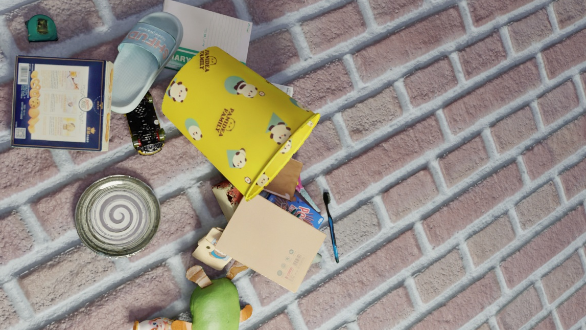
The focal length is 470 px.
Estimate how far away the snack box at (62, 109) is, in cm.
92.4
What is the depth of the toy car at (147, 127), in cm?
100.6
